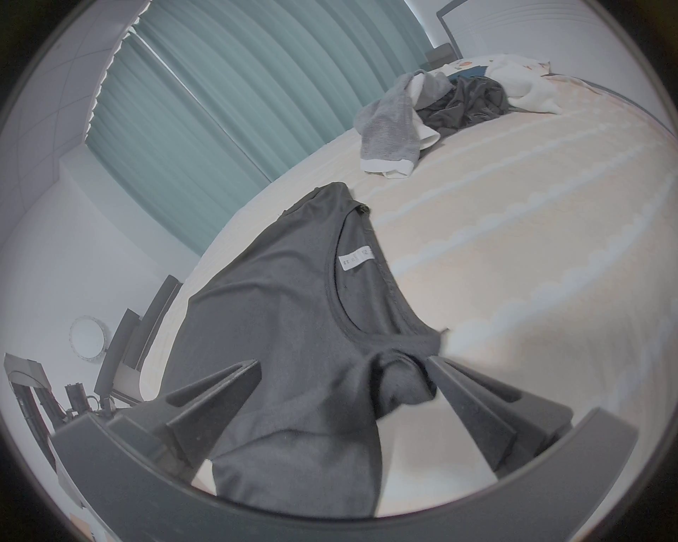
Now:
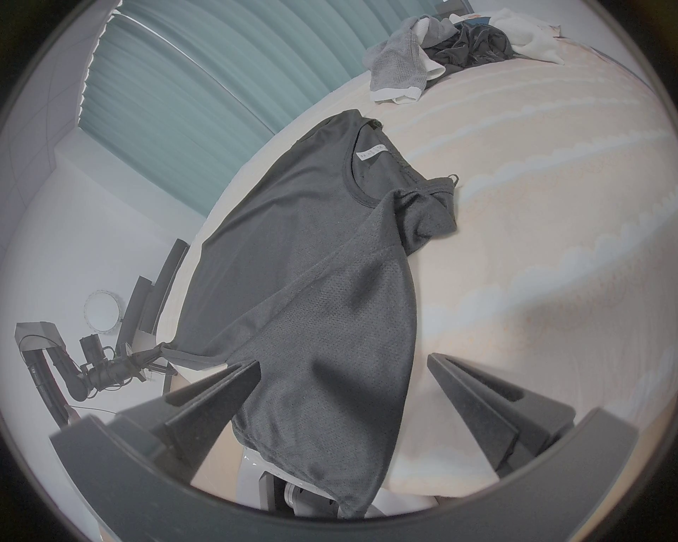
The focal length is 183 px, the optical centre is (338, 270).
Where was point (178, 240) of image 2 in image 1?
[169, 277]
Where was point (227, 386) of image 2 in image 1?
on the gripper
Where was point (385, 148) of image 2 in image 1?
[370, 255]
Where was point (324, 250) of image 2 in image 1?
[301, 376]
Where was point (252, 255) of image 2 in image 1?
[233, 345]
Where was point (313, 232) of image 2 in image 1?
[292, 347]
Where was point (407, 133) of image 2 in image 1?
[396, 229]
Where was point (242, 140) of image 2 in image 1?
[239, 185]
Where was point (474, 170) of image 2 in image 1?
[467, 306]
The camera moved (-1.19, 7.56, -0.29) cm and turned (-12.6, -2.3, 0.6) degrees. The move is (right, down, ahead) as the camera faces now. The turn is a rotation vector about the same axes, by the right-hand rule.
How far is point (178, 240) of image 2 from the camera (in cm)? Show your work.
Match in image 1: (169, 277)
Lens distortion: too large to triangulate
Depth by eye ≈ 186.9 cm
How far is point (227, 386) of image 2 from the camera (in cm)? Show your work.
Match in image 1: it moves with the camera, so can't triangulate
Depth by eye ≈ 6.2 cm
